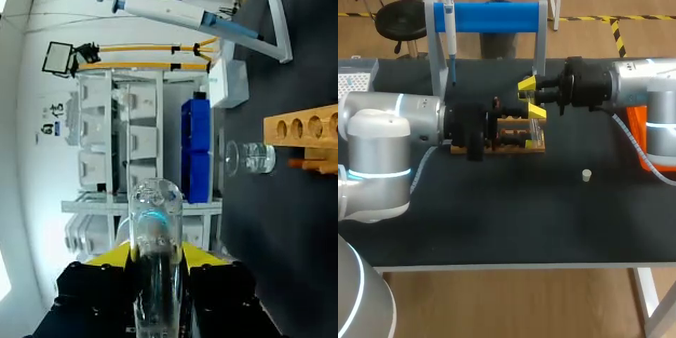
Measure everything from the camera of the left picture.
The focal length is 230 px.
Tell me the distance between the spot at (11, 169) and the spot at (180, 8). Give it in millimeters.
2693
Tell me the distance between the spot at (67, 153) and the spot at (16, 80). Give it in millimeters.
1153
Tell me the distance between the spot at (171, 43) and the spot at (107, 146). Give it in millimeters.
1363
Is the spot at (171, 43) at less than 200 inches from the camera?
Yes.
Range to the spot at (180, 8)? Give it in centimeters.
23.3
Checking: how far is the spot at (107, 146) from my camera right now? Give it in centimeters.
179.7
